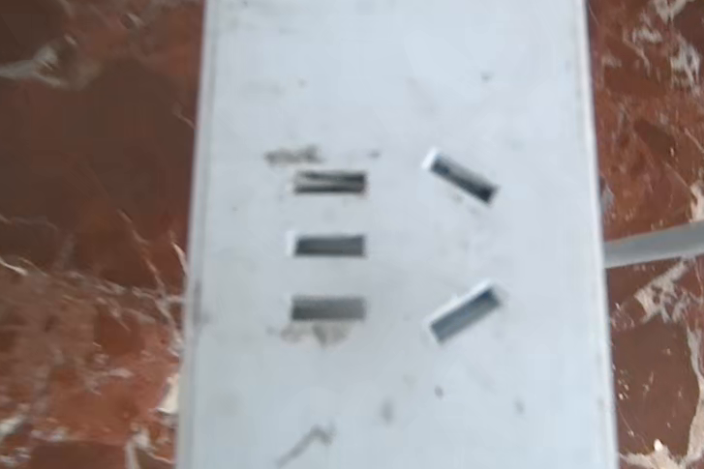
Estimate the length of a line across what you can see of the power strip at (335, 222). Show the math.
Physical span ~ 4.3 cm
Endpoints: (192, 222), (598, 222)
Span in pixels = 598 - 192 = 406 px
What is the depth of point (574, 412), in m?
0.065
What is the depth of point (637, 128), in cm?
38.1
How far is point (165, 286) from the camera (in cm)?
27.6
